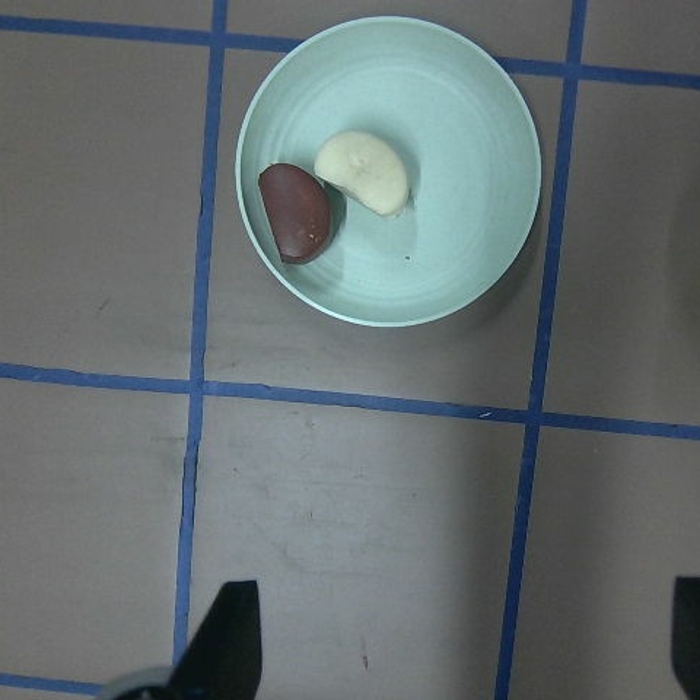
Straight-line range from the fingertips to the brown bun near column 298, row 213: 31.7 centimeters.
Straight-line range from the fingertips to the plate near column 464, row 188: 34.9 centimeters.
Straight-line range from the fingertips to the cream bun near column 363, row 171: 31.9 centimeters.
